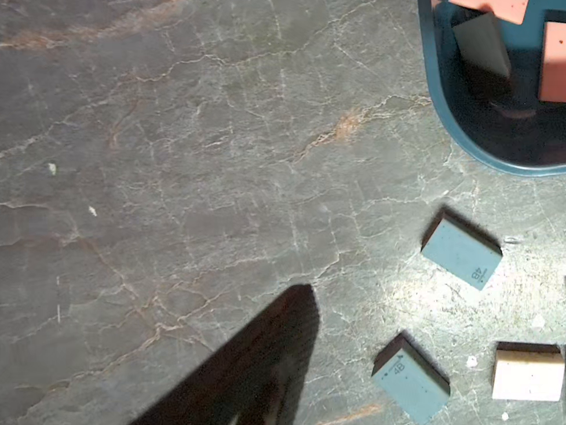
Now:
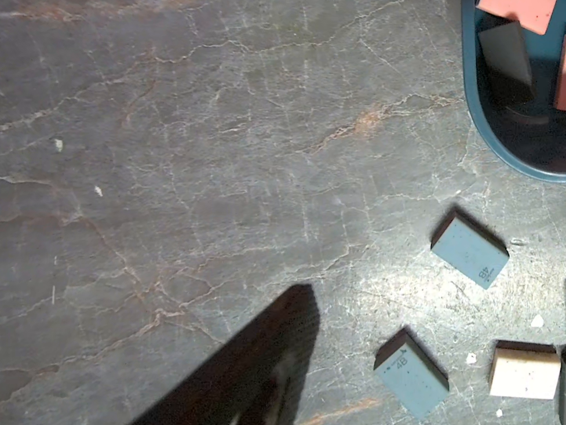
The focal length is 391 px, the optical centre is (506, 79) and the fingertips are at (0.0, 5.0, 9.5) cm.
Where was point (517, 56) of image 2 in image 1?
[493, 49]
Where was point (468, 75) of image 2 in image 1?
[430, 71]
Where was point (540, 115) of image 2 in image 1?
[523, 108]
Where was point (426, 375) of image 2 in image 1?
[425, 380]
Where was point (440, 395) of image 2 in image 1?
[442, 400]
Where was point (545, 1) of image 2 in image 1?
out of view
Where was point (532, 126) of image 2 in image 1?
[516, 120]
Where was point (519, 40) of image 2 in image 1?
[494, 32]
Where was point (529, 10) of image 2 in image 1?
[503, 0]
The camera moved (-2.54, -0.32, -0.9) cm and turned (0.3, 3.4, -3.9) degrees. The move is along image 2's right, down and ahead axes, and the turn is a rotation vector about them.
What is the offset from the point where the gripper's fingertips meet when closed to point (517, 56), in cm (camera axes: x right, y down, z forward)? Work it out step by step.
In image 1: (493, 49)
Lens distortion: small
With the camera's turn undone = (493, 49) rotated by (-0.3, -3.4, 3.9) degrees = (472, 49)
Disparity in x = 472 - 517 = -45 px
Pixels from centre = 472 - 506 = -34 px
Depth = (focal length * move right - pixels from centre * move ahead) / disparity = (391 * (-2.54) - (-34) * (-0.9)) / (-45) = (-993.14 - 30.6) / (-45) = -1023.74 / (-45) = 22.7 cm
Right of the camera = (x - centre x) * depth / focal length = (517 - 506) * 22.7 / 391 = 0.6 cm
Down from the camera = (y - centre y) * depth / focal length = (56 - 79) * 22.7 / 391 = -1.3 cm
From the fingertips = (right, down, depth) - fingertips = (0.6, -1.3, 22.7) - (0.0, 5.0, 9.5) = (0.6, -6.3, 13.2) cm
Would the fingertips close on that exact spot? no
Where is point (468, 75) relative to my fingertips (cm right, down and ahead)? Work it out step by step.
In image 1: (430, 71)
Lens distortion: small
With the camera's turn undone = (430, 71) rotated by (-0.3, -3.4, 3.9) degrees = (406, 67)
Disparity in x = 406 - 468 = -62 px
Pixels from centre = 406 - 506 = -100 px
Depth = (focal length * move right - pixels from centre * move ahead) / disparity = (391 * (-2.54) - (-100) * (-0.9)) / (-62) = (-993.14 - 90) / (-62) = -1083.14 / (-62) = 17.5 cm
Right of the camera = (x - centre x) * depth / focal length = (468 - 506) * 17.5 / 391 = -1.7 cm
Down from the camera = (y - centre y) * depth / focal length = (75 - 79) * 17.5 / 391 = -0.2 cm
From the fingertips = (right, down, depth) - fingertips = (-1.7, -0.2, 17.5) - (0.0, 5.0, 9.5) = (-1.7, -5.2, 8.0) cm
Would the fingertips close on that exact spot? no
